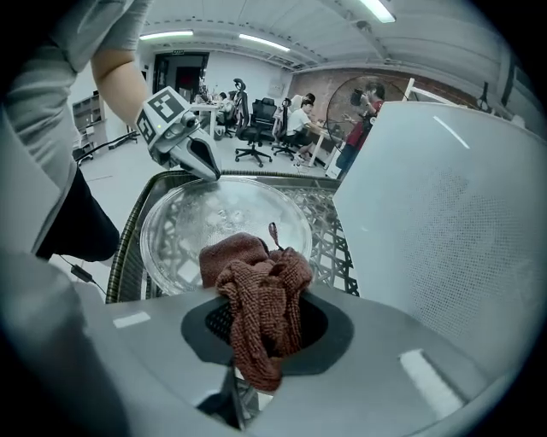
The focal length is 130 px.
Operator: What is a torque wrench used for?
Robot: It is used to tighten bolts or nuts to a specific torque.
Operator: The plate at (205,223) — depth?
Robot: 0.21 m.
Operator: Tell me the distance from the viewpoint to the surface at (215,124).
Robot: 2.54 m.
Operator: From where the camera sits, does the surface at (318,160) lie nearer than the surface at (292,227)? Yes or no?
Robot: No.
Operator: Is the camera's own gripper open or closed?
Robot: It looks closed around the brown cloth, though its jaws are partly hidden.
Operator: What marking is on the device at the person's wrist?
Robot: It has a black and white square marker pattern, like a fiducial tag.
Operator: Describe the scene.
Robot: A brown textured cloth is in front of the camera, near a round clear dish on a dark woven table. A person stands at the left with a gripper-like device by their hand. Behind them is a bright office where people sit at desks with black chairs.
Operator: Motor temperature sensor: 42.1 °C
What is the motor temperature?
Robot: The motor temperature is 42.1 °C.
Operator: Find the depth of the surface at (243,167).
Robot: 1.81 m.
